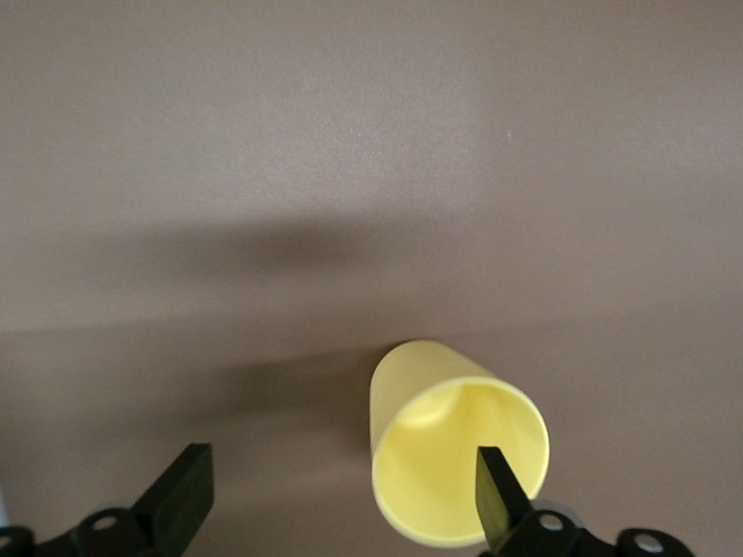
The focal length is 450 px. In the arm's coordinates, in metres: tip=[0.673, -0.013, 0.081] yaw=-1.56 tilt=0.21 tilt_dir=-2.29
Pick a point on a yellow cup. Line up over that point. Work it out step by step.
Yellow cup: pixel (437, 405)
Going straight down, the gripper lands at: (330, 355)
Error right in the picture: about 0.061 m
Error up in the picture: about -0.034 m
Picture right, in the arm's axes = (cos(yaw), sin(yaw)) = (cos(-1.56), sin(-1.56)) = (0.011, -1.000)
Picture up, in the arm's axes = (-sin(yaw), cos(yaw)) = (1.000, 0.011)
Move = error right * picture right + error up * picture up = 0.061 * (0.011, -1.000) + (-0.034) * (1.000, 0.011) = (-0.033, -0.061) m
Target = tip + move = (0.673, -0.013) + (-0.033, -0.061) = (0.640, -0.074) m
Length of the move = sqrt((-0.033)^2 + (-0.061)^2) = 0.069 m
Lined up to begin with (within 0.02 m)? 0.069 >= 0.02, so no
